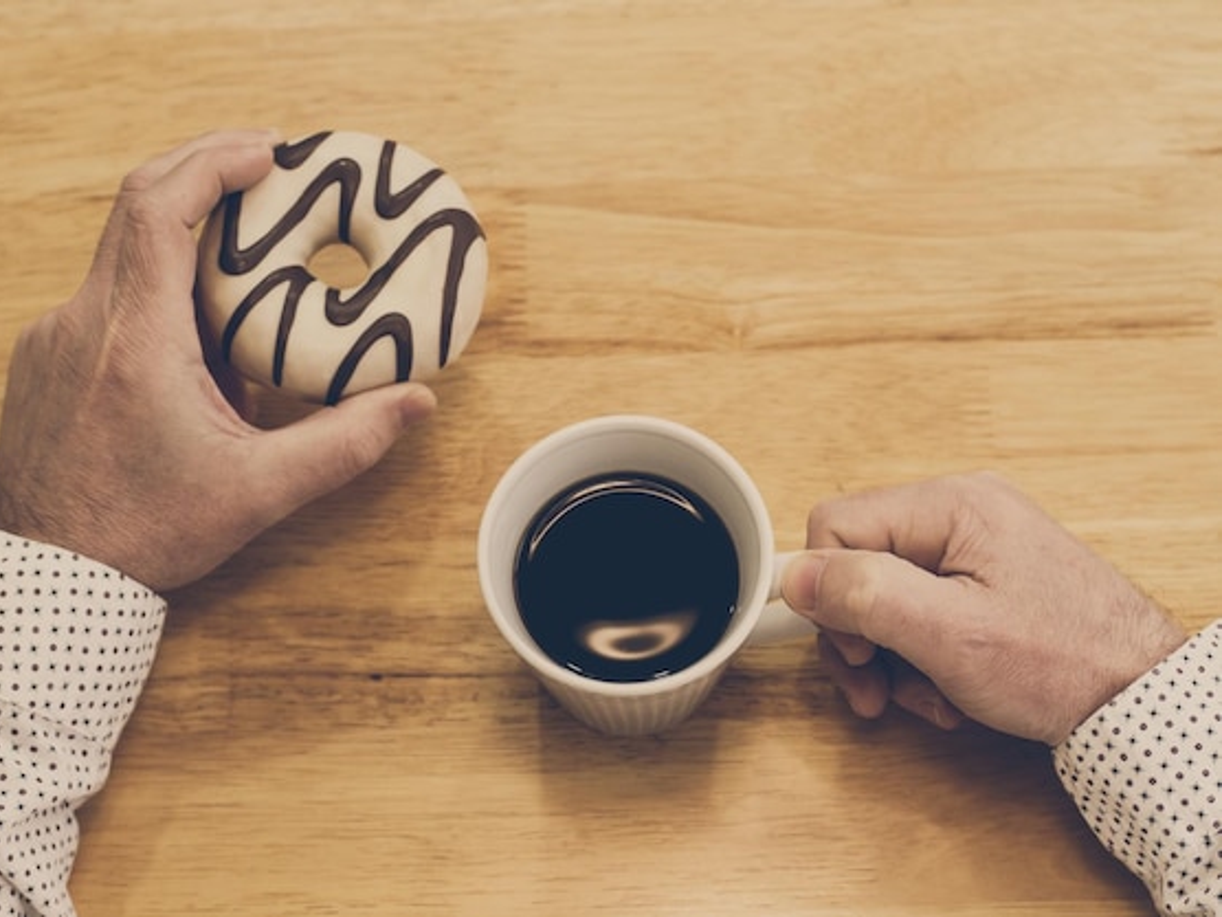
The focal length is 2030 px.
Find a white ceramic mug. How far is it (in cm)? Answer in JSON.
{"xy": [649, 460], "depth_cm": 57.0}
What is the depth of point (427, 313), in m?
0.581
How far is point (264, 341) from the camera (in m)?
0.580
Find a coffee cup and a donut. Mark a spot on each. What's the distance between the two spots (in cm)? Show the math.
Coffee cup: at (609, 579), depth ~ 58.1 cm
Donut: at (319, 313), depth ~ 58.1 cm
Gap across the image ~ 11.3 cm
Depth gap = 58.1 - 58.1 = 0.0 cm
Straight-line distance = sqrt(gap across the image**2 + depth gap**2) = sqrt(11.3**2 + 0.0**2) = 11.3 cm
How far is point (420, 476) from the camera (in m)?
0.624
